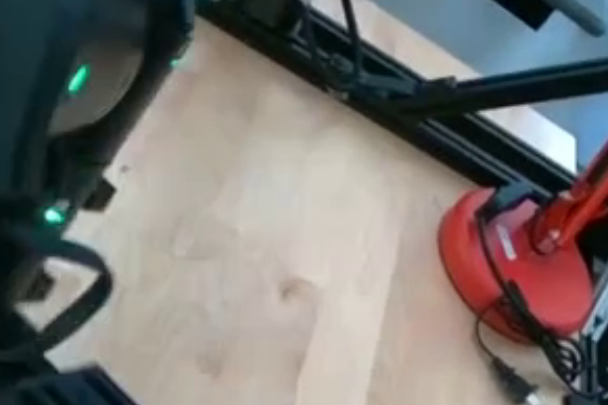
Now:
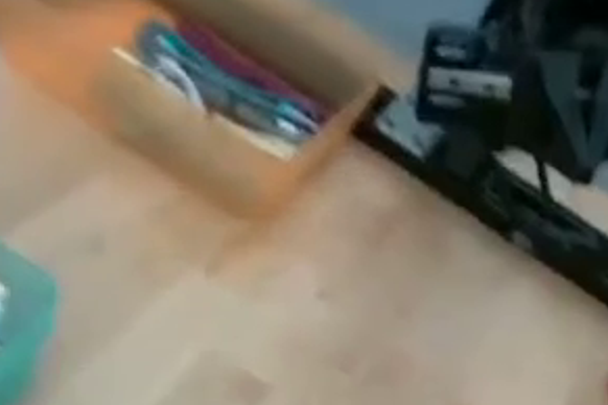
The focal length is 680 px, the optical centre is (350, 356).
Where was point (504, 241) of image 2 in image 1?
[319, 92]
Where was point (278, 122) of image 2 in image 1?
out of view
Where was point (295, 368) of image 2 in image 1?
[105, 253]
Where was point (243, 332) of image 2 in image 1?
hidden
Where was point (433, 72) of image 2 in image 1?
out of view
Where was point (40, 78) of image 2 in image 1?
out of view
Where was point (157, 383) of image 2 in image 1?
out of view
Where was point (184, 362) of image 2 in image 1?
out of view
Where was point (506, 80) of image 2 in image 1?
out of view
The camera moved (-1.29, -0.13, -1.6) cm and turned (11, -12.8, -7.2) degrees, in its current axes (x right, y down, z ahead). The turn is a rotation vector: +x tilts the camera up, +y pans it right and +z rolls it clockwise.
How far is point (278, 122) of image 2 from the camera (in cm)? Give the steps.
In image 1: out of view, so can't triangulate
Depth ~ 55.9 cm
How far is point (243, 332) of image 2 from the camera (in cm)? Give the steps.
In image 1: hidden, so can't triangulate
Depth ~ 44.5 cm
